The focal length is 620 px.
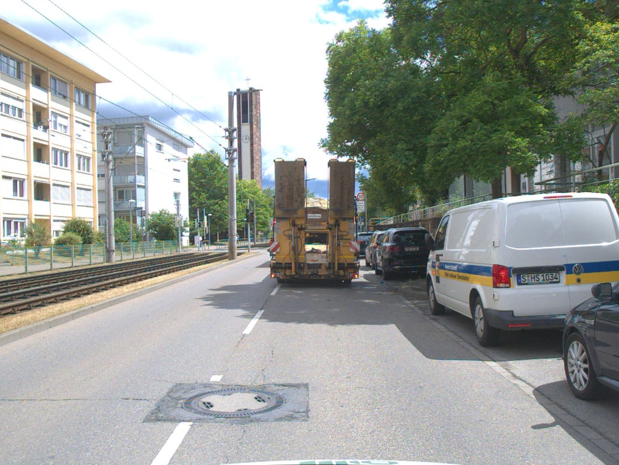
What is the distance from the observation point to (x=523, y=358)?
7670mm

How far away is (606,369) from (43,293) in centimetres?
1716

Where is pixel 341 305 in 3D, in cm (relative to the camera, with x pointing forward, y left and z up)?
(1371, -69, -153)

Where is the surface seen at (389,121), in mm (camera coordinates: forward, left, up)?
(14314, -1831, 2434)

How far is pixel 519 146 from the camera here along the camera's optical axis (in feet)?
38.4

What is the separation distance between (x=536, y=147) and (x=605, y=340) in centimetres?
715

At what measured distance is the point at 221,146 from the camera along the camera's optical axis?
3378 cm

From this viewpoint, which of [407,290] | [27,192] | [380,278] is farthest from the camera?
[27,192]

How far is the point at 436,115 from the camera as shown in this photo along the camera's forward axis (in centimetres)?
1380

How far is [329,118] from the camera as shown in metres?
17.6

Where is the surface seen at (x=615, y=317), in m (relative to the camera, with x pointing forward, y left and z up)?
(5.23, -2.58, -0.68)

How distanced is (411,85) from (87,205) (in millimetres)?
44782

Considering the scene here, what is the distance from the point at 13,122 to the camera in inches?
1676

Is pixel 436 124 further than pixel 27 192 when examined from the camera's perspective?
No

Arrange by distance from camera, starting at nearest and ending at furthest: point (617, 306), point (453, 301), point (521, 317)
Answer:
1. point (617, 306)
2. point (521, 317)
3. point (453, 301)

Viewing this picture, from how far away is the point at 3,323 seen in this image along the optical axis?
11976 millimetres

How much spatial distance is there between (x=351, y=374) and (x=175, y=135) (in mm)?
71233

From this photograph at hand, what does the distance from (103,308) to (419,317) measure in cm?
627

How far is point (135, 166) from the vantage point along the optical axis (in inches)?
2759

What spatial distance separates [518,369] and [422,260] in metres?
12.9

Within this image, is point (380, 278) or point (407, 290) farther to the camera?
point (380, 278)

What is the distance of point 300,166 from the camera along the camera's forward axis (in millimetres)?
17174

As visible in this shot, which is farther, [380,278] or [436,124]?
[380,278]
